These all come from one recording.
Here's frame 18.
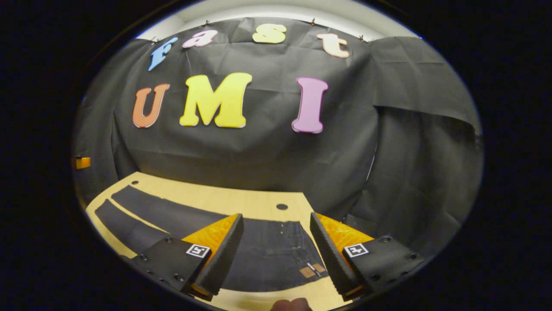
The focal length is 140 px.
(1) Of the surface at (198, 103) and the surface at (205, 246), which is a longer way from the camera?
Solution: surface at (198, 103)
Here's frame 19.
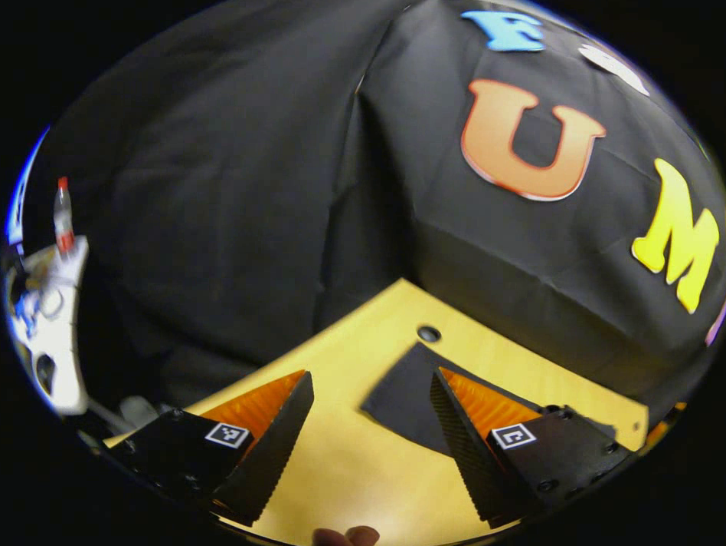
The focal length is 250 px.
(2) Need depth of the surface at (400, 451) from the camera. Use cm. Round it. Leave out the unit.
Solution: 23
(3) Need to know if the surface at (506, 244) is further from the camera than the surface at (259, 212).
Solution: nope
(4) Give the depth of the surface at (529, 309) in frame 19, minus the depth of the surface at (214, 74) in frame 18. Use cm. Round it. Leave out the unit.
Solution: -12
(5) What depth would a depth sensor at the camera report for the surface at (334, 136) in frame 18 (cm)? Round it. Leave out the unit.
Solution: 70
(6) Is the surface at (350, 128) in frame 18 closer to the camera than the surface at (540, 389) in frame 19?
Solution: nope
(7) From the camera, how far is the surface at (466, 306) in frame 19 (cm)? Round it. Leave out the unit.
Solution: 53
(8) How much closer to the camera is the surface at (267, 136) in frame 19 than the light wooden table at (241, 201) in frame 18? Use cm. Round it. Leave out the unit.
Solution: 17
